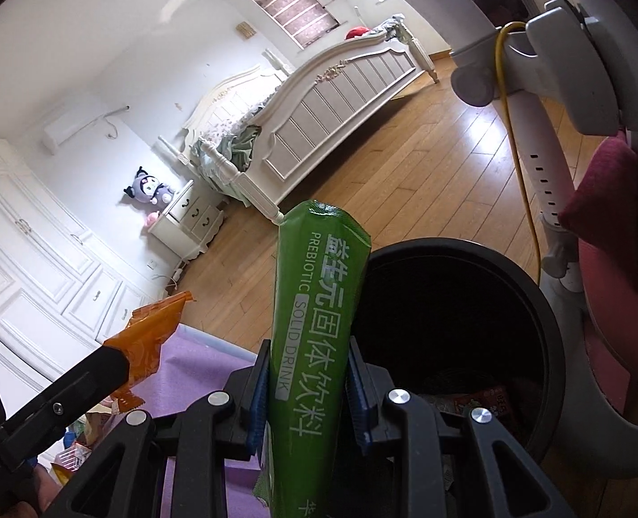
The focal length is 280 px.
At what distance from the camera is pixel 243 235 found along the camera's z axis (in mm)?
2102

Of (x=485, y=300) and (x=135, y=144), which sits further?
(x=135, y=144)

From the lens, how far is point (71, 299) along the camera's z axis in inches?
42.01

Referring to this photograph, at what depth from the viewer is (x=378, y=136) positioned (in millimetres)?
1716

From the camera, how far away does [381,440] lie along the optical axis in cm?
6.2

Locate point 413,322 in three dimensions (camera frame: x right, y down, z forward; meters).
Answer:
(0.114, 0.074, 0.309)

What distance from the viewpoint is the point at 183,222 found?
2.47 m

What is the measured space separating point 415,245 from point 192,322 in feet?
5.91

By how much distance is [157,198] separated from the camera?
2.52 metres

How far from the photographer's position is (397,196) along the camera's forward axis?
114.5 centimetres

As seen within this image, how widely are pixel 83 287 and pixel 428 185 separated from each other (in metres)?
2.00

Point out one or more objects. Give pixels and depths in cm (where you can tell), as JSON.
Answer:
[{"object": "white wardrobe", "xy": [24, 249]}, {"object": "green sachet", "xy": [310, 337], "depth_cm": 10.0}, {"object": "plush toy", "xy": [147, 188], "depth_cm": 245.0}]

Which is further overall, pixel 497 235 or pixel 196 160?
pixel 196 160

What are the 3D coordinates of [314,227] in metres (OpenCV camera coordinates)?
(-0.002, -0.015, 0.129)

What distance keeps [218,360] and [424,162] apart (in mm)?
1236

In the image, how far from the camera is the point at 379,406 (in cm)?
7.5

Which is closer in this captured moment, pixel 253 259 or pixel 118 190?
pixel 253 259

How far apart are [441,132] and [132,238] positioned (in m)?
2.81
